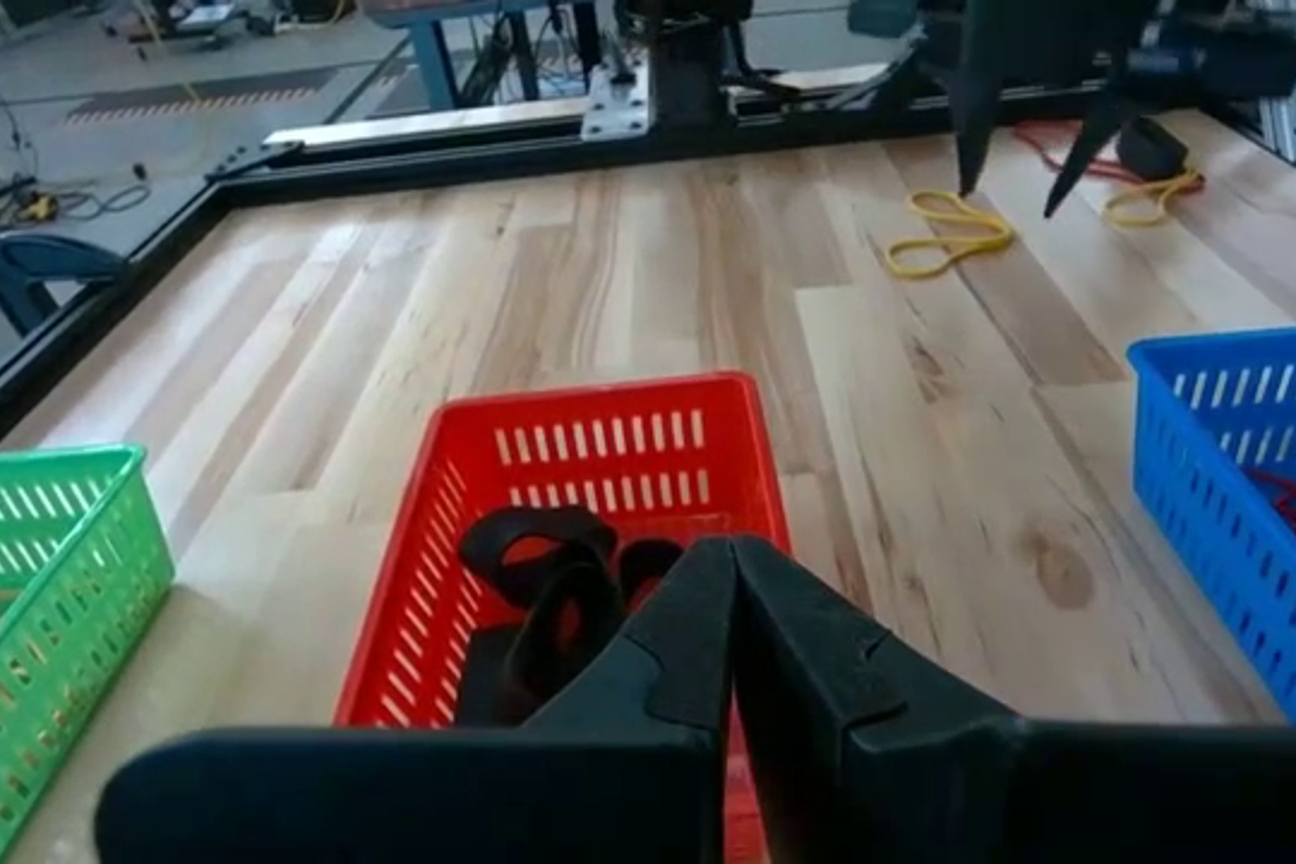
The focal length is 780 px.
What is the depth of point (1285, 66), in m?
0.286
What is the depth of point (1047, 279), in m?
0.401
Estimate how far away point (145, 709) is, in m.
0.258
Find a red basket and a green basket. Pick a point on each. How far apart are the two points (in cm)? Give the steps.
Red basket: at (646, 452), depth ≈ 28.2 cm
Green basket: at (32, 524), depth ≈ 29.0 cm
Offset across the image ≈ 23.4 cm
Depth offset = 29.0 - 28.2 = 0.8 cm
Straight-line distance = sqrt(offset across the image^2 + depth offset^2) = sqrt(23.4^2 + 0.8^2) = 23.4 cm
